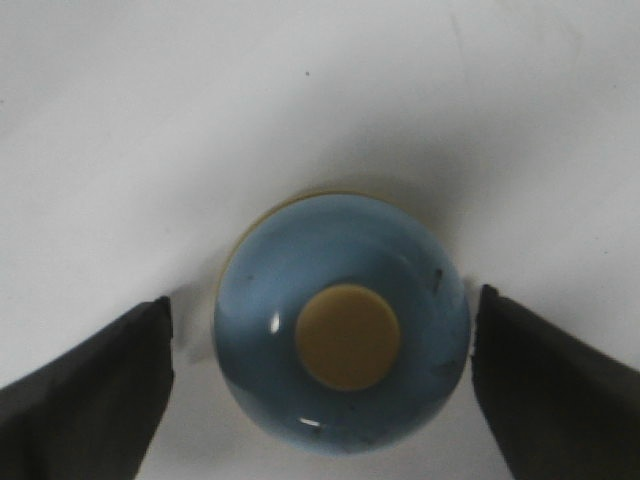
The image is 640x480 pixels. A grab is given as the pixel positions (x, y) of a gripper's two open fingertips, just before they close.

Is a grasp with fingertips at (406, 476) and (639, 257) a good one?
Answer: No

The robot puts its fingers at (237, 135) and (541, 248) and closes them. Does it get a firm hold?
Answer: No

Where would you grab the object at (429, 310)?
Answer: [[182, 361], [486, 261]]

